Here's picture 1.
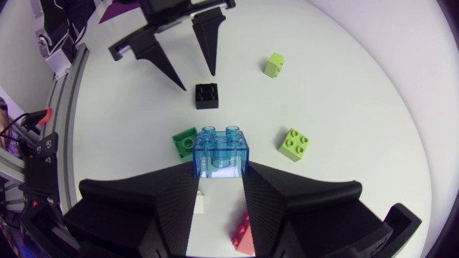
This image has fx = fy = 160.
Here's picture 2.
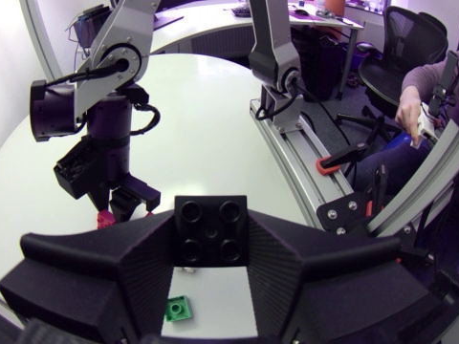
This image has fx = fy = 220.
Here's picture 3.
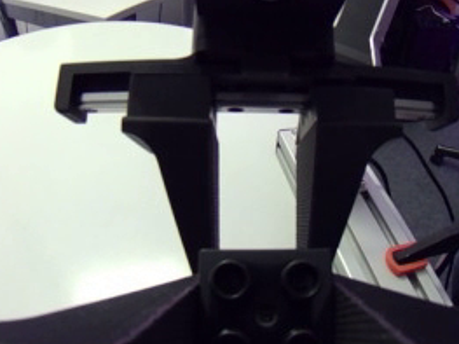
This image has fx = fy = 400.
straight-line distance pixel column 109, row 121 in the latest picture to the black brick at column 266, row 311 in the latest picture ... 50.9 centimetres
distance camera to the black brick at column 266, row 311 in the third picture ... 9.0 centimetres
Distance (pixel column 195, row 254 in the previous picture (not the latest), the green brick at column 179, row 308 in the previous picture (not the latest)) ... 20.1 centimetres
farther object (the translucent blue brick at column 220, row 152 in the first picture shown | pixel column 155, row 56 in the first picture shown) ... pixel column 155, row 56 in the first picture shown
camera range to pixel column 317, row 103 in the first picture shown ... 24.6 centimetres
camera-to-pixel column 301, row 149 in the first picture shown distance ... 18.7 centimetres
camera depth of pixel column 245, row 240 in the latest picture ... 40.6 centimetres
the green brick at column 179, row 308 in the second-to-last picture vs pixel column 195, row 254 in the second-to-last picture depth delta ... 14.1 centimetres
